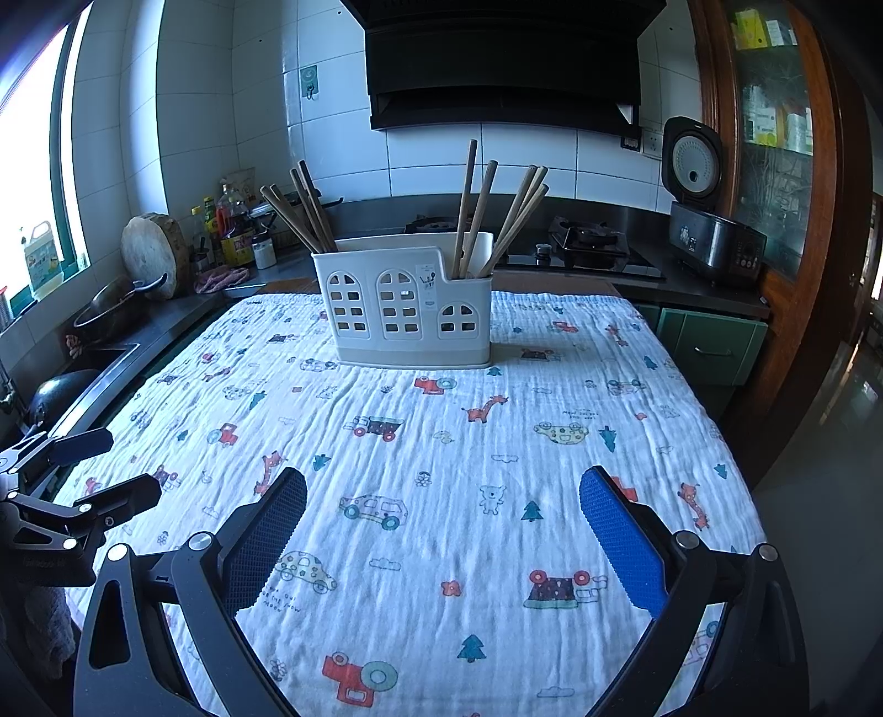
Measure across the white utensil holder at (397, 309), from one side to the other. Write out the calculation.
True span ≈ 15.4 cm
Edges: (401, 234), (403, 367)
Apparent span = √((403 − 401)² + (367 − 234)²) = 133 px
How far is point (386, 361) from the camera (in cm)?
39.4
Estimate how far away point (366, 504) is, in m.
0.243
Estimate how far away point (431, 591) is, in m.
0.185
